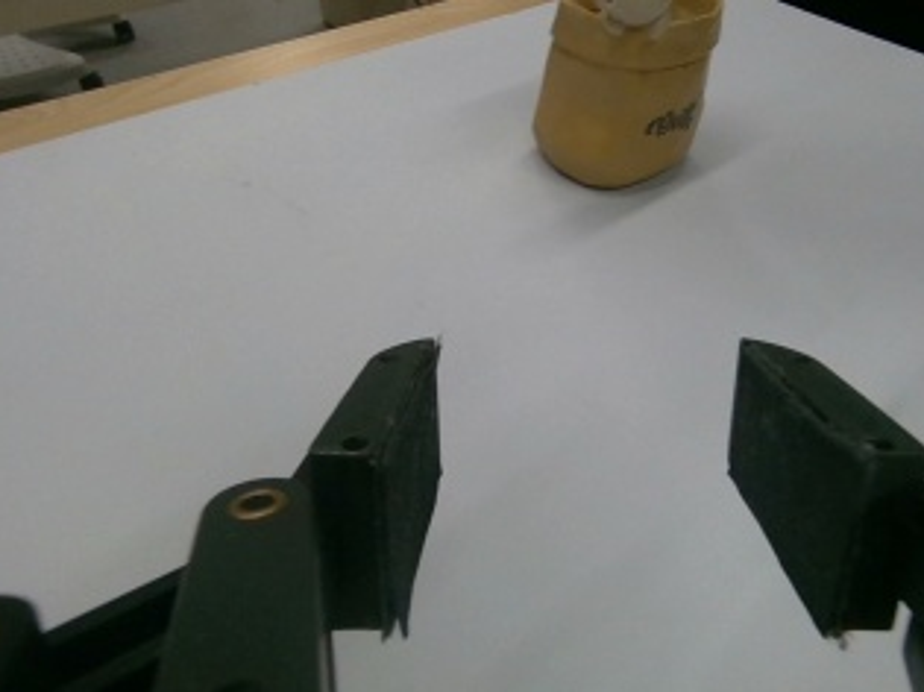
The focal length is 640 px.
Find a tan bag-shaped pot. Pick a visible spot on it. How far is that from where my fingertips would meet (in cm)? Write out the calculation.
Where the fingertips would meet: at (573, 394), depth ~ 11.4 cm
Tan bag-shaped pot: at (620, 104), depth ~ 28.3 cm
Ahead = object depth - fingertip depth = 28.3 - 11.4 = 16.9 cm
Right of the fingertips ~ 3.5 cm
Down from the fingertips ~ -11.8 cm
Distance = sqrt(ahead**2 + right**2 + down**2) = sqrt(16.9**2 + 3.5**2 + (-11.8)**2) = 20.9 cm
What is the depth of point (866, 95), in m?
0.40
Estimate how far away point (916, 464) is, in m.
0.07
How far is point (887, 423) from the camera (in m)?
0.07
